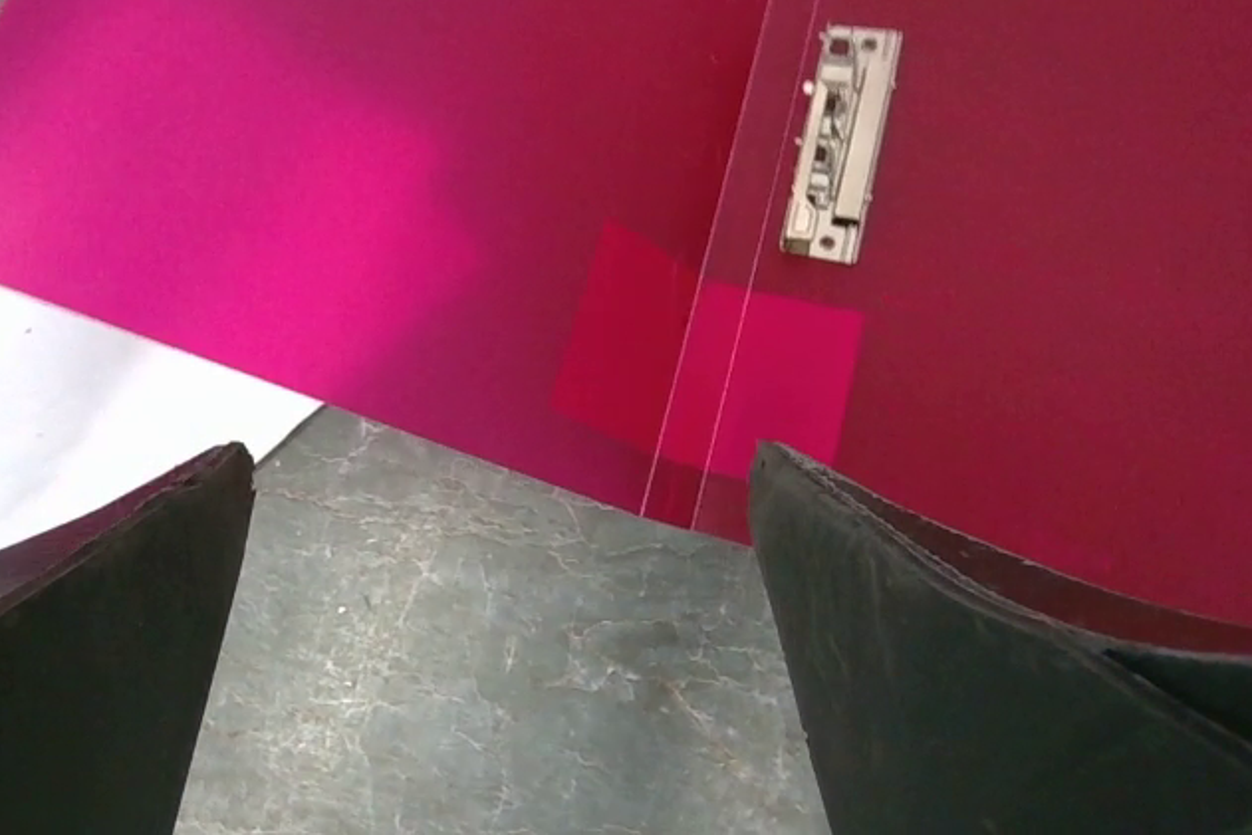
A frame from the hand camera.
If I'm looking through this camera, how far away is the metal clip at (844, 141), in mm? The depth is 327 millimetres.
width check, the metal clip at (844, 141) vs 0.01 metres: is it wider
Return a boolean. True
